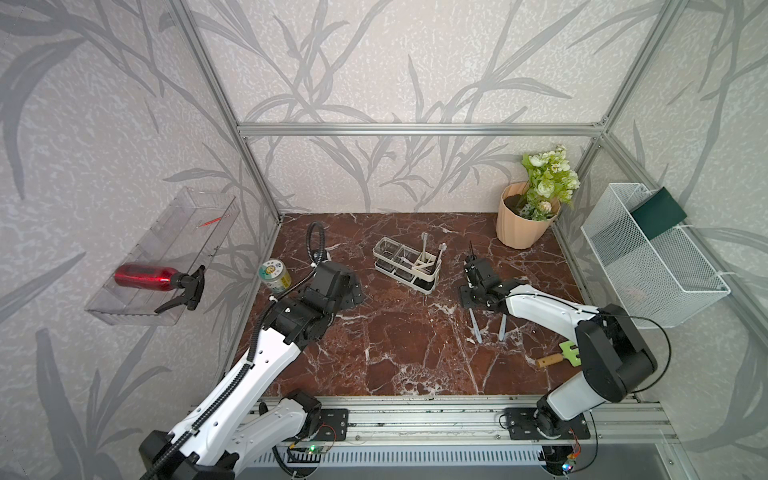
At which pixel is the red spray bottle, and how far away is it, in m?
(147, 277), 0.554 m
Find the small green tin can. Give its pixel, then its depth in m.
(273, 274), 0.951 m
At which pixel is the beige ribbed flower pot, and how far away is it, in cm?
(515, 230), 102.5 cm
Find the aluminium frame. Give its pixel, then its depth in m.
(610, 149), 0.948 m
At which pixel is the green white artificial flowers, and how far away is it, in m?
(553, 184), 0.934 m
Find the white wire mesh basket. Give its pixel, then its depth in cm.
(662, 285), 62.8 cm
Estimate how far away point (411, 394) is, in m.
0.80
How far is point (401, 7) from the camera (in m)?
0.73
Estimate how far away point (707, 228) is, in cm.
66.4
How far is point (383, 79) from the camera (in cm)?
86.3
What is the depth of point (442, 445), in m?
0.73
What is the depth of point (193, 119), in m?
0.80
